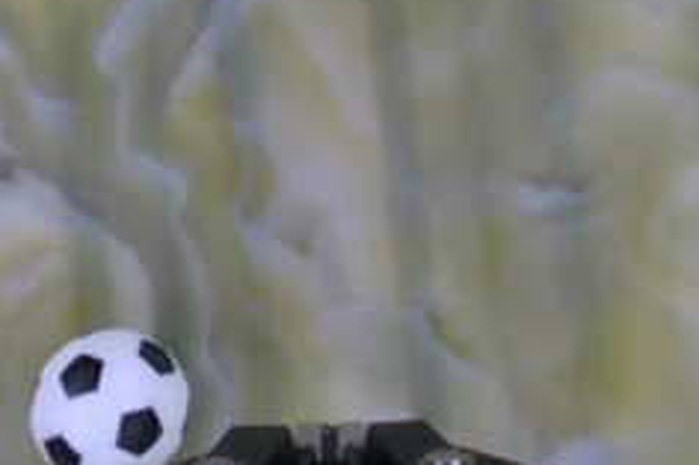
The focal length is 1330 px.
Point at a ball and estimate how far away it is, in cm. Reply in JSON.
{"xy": [114, 392], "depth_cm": 29.4}
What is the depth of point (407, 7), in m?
0.336
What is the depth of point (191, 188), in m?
0.332
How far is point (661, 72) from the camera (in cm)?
33.4
